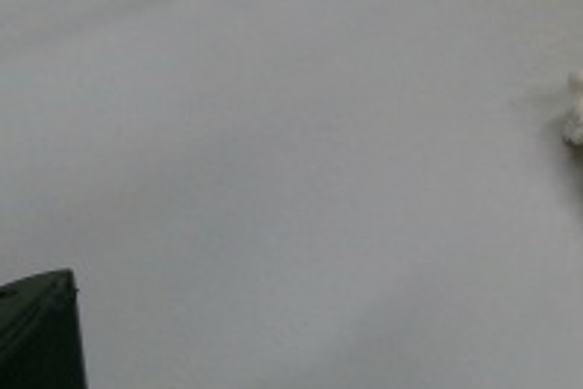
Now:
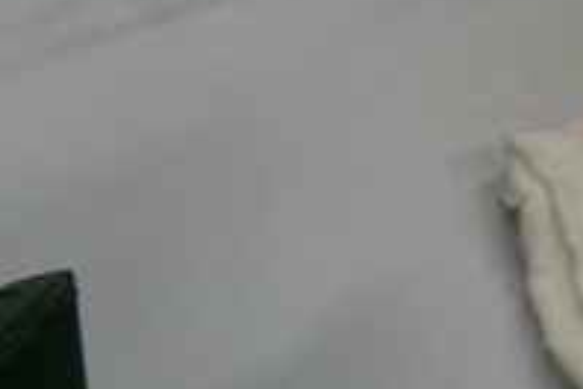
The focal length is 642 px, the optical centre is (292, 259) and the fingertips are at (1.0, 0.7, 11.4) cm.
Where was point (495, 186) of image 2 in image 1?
[560, 124]
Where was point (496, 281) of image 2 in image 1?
[567, 211]
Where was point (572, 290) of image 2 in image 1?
out of view
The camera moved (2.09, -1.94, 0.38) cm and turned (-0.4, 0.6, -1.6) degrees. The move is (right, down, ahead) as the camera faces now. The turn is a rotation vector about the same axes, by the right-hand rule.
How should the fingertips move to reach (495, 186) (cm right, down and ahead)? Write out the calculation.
Same point in image 1: (560, 124)
Lens distortion: small
Without the rotation = (560, 124) rotated by (0.4, -0.6, 1.6) degrees = (556, 127)
Disparity in x = 556 - 495 = 61 px
Pixels from centre = 556 - 292 = 264 px
Depth = (focal length · move right - pixels from centre · move ahead) / disparity = (642 · 2.09 - 264 · 0.38) / 61 = (1341.78 - 100.32) / 61 = 1241.46 / 61 = 20.4 cm
Right of the camera = (x - centre x) · depth / focal length = (495 - 292) · 20.4 / 642 = 6.5 cm
Down from the camera = (y - centre y) · depth / focal length = (186 - 259) · 20.4 / 642 = -2.3 cm
From the fingertips = (right, down, depth) - fingertips = (6.5, -2.3, 20.4) - (1.0, 0.7, 11.4) = (5.5, -3.0, 9.0) cm
Is that point where the fingertips would close? no
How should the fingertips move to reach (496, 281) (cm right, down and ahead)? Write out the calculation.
Same point in image 1: (567, 211)
Lens distortion: small
Without the rotation = (567, 211) rotated by (0.4, -0.6, 1.6) degrees = (561, 214)
Disparity in y = 214 - 281 = -67 px
Pixels from centre = 214 - 259 = -45 px
Depth = (focal length · move down - pixels from centre · move ahead) / disparity = (642 · (-1.94) - (-45) · 0.38) / (-67) = (-1245.48 - (-17.1)) / (-67) = -1228.38 / (-67) = 18.3 cm
Right of the camera = (x - centre x) · depth / focal length = (496 - 292) · 18.3 / 642 = 5.8 cm
Down from the camera = (y - centre y) · depth / focal length = (281 - 259) · 18.3 / 642 = 0.6 cm
From the fingertips = (right, down, depth) - fingertips = (5.8, 0.6, 18.3) - (1.0, 0.7, 11.4) = (4.8, -0.1, 6.9) cm
Is that point where the fingertips would close? no
